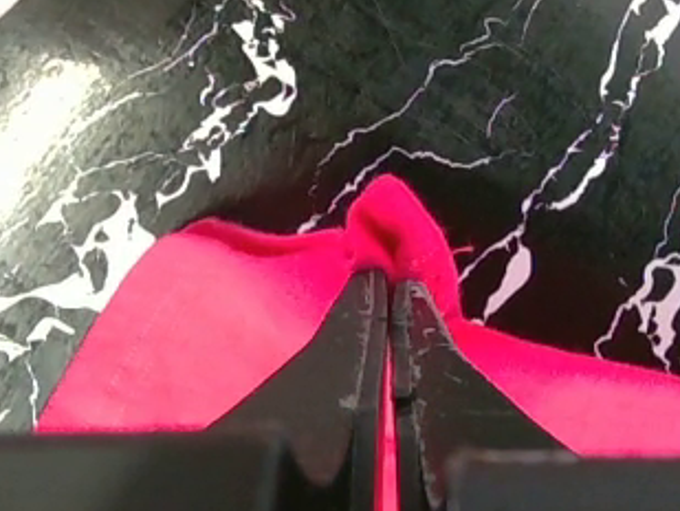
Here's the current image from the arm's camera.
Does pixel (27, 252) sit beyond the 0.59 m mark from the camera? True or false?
false
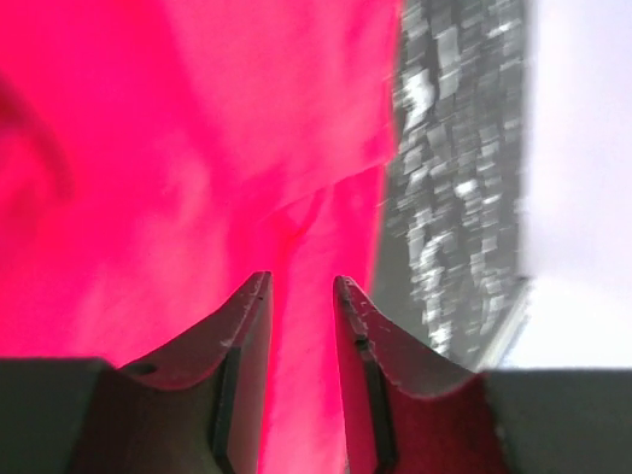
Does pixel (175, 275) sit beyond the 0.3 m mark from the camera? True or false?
false
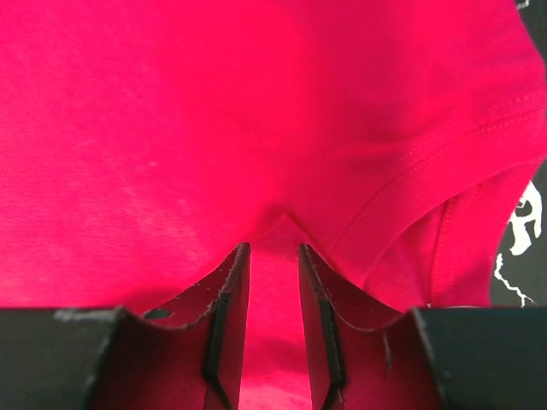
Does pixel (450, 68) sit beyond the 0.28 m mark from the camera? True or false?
false
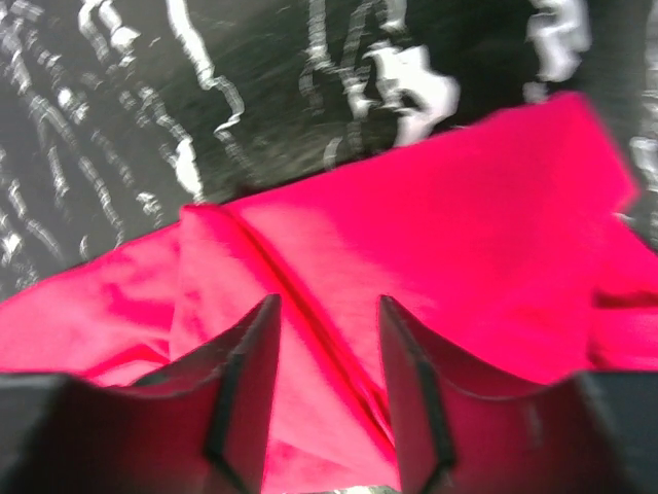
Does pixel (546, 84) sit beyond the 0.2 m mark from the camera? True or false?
false
